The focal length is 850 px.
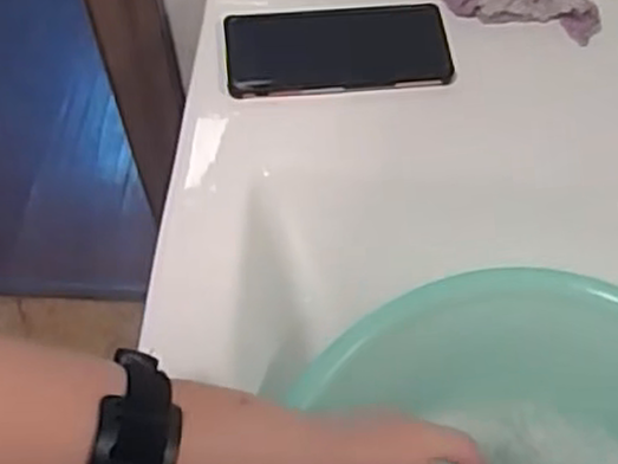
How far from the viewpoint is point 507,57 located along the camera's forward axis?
0.66 m

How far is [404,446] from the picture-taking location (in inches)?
16.85

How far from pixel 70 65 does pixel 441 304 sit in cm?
140.2

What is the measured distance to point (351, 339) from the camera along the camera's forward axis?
1.798ft

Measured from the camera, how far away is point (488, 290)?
1.770 ft

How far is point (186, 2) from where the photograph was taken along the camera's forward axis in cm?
75.0

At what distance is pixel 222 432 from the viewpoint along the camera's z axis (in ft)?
1.29

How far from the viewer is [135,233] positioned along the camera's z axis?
1721 mm

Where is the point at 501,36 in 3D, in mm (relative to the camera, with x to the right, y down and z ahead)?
(157, -158, 671)

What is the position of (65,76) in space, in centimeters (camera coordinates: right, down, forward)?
(-48.4, -31.5, 177.6)

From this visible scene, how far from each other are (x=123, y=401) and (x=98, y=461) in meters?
0.03

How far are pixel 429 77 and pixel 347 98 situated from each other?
2.53 inches

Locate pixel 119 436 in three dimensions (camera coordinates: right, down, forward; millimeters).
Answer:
(-79, 88, 372)

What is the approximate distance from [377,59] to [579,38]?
17.2 cm

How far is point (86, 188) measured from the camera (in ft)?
5.67

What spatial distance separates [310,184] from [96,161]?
1.19 m

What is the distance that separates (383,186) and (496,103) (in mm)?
120

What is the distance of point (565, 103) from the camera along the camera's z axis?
0.65 m
